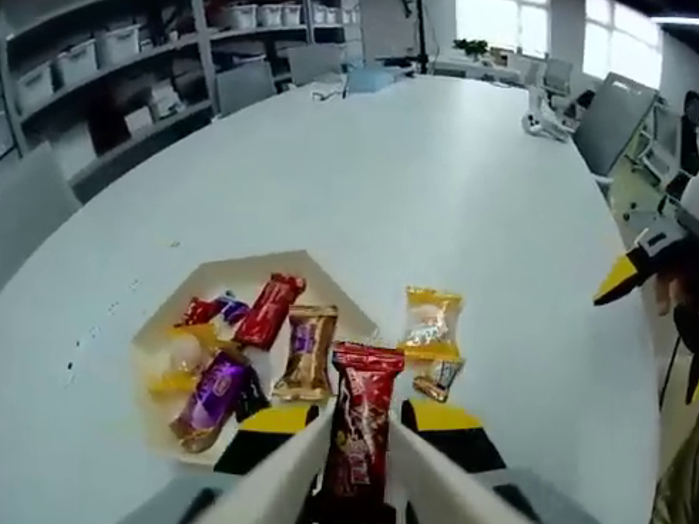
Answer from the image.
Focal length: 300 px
> Can you tell me which is farther away, the spot at 377,251 or the dark red snack bar at 362,426?
The spot at 377,251
> From this vantage point, how far off is the yellow packet at 432,322?
8.8 inches
> Less than 20 inches between the lens and the spot at 397,286? Return a boolean.
True
